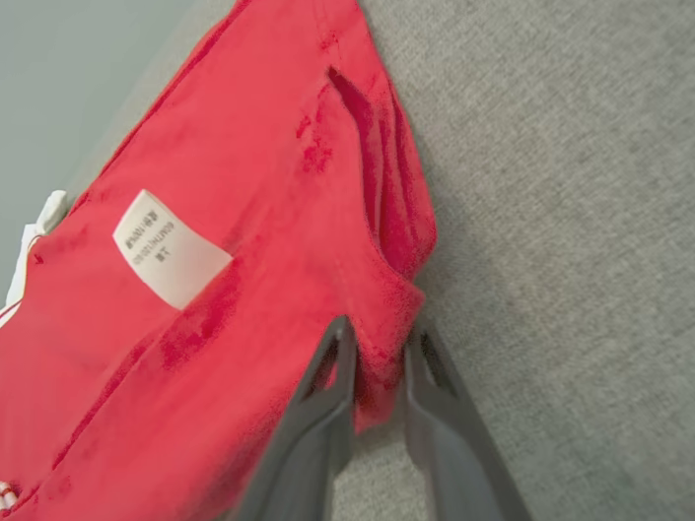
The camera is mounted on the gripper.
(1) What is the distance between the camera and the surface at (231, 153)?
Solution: The depth is 18.2 cm.
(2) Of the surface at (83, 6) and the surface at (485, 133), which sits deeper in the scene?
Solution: That would be the surface at (83, 6).
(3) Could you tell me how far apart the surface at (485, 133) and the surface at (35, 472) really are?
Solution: 24.7 cm
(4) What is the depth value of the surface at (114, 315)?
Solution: 21.0 cm, roughly.
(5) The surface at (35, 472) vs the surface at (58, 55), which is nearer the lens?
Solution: The nearer one is the surface at (35, 472).
